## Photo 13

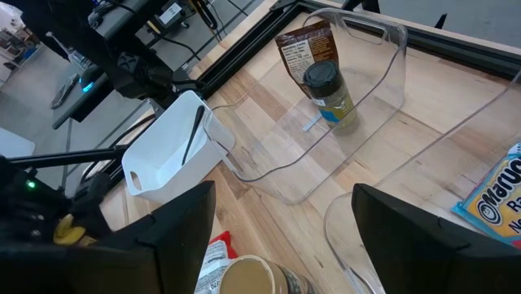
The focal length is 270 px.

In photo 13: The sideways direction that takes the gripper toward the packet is right.
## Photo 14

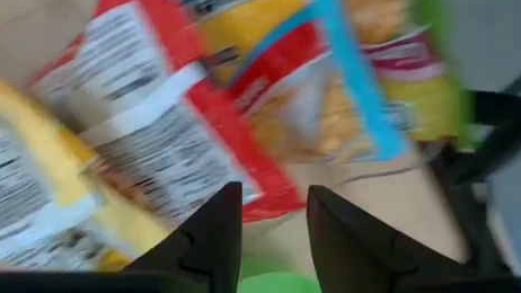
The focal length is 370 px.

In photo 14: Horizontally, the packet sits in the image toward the left.
